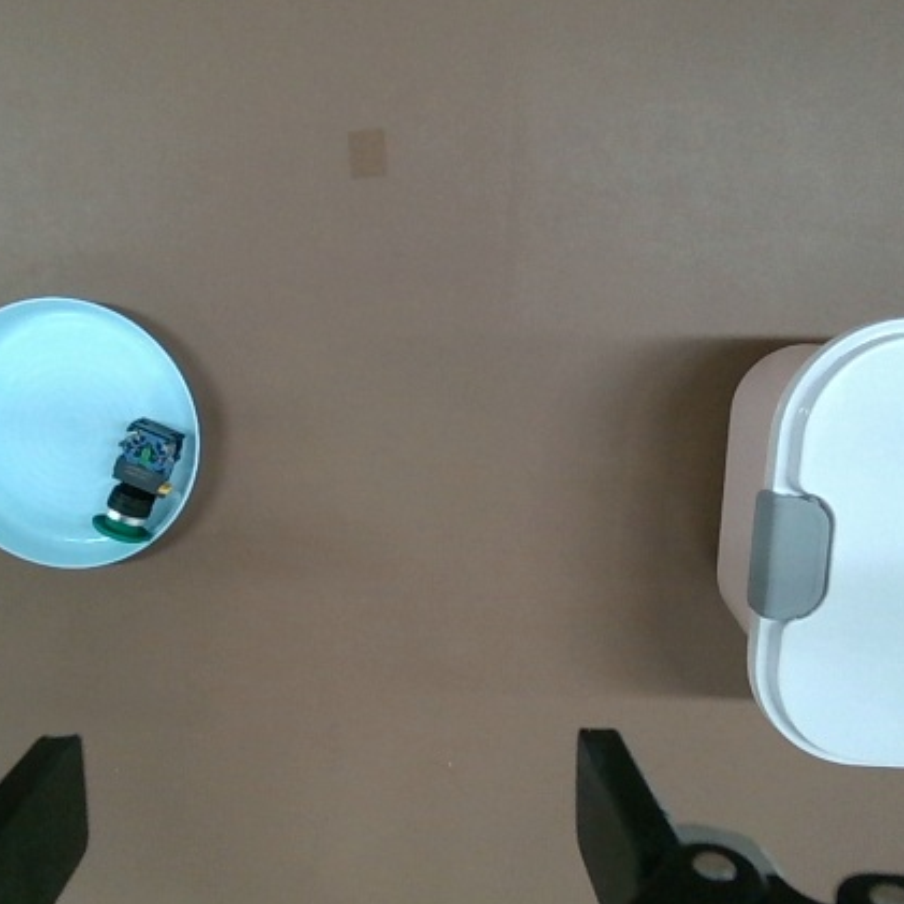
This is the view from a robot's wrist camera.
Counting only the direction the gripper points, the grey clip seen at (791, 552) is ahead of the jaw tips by 25 cm.
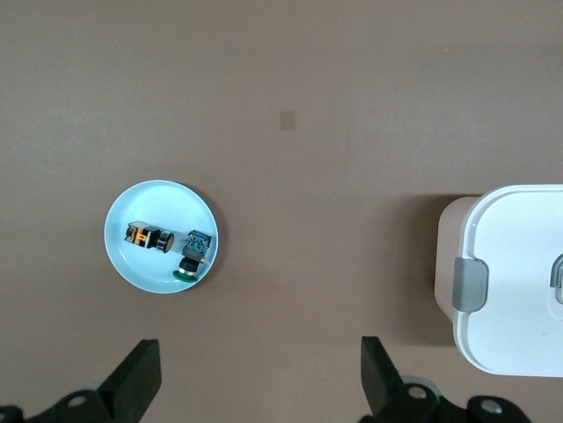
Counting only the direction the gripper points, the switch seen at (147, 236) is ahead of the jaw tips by 37 cm.
